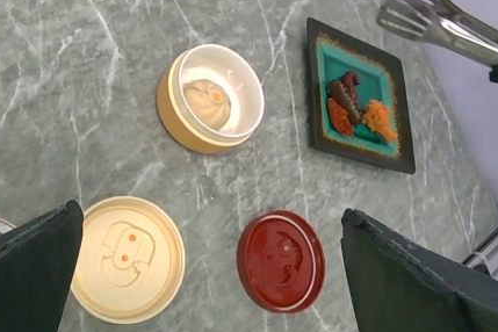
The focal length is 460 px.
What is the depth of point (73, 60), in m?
0.468
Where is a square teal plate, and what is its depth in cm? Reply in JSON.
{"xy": [337, 52], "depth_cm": 69.0}
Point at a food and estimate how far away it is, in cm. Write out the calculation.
Pixel: (208, 99)
Edges: (189, 82), (227, 120)
Span in pixels = √((227 − 189)² + (120 − 82)²) = 54 px
True span ≈ 5.8 cm
Depth = focal length × true span ÷ span in pixels = 460 × 5.8 ÷ 54 = 49.4 cm
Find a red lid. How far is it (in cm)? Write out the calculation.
Pixel: (280, 250)
Edges: (281, 210), (281, 311)
Span in pixels = 311 − 210 = 101 px
True span ≈ 11.6 cm
Depth = focal length × true span ÷ span in pixels = 460 × 11.6 ÷ 101 = 52.8 cm
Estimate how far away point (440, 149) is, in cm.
80.3
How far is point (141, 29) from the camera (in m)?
0.525
